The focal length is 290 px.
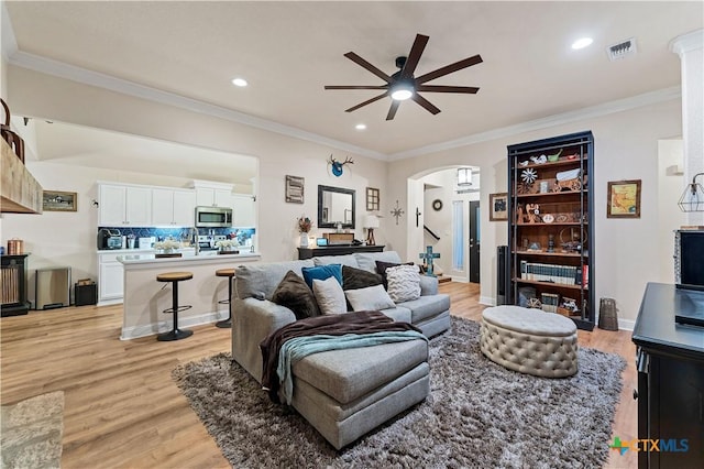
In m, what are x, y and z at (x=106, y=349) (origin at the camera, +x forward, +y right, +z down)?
(3.09, -2.58, 1.21)

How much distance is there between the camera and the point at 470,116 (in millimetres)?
4262

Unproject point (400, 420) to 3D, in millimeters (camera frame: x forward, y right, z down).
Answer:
(1897, 316, 1195)

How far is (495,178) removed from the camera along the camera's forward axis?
193 inches

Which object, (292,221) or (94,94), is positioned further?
(292,221)

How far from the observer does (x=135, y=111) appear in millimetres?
3414

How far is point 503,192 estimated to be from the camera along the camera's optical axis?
477 centimetres

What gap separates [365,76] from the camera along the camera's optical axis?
317 centimetres

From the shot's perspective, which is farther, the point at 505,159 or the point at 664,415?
the point at 505,159

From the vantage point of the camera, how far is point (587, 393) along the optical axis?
221cm

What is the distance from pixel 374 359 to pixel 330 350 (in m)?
0.29

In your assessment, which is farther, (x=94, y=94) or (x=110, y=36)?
(x=94, y=94)

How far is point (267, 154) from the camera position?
4.56m

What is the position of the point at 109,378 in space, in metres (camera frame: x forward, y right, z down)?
(2.49, -2.05, 1.21)

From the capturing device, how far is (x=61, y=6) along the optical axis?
218 cm

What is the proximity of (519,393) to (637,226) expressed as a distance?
9.82 feet

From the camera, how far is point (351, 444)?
5.52 ft

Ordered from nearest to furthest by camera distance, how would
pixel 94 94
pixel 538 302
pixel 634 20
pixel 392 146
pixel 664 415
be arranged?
1. pixel 664 415
2. pixel 634 20
3. pixel 94 94
4. pixel 538 302
5. pixel 392 146

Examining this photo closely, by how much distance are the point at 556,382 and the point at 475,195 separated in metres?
5.49

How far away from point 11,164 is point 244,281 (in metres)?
1.87

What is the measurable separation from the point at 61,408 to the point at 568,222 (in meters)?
5.50

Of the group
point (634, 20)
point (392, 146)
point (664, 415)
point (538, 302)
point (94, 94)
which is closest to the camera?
point (664, 415)

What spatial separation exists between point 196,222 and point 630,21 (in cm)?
708
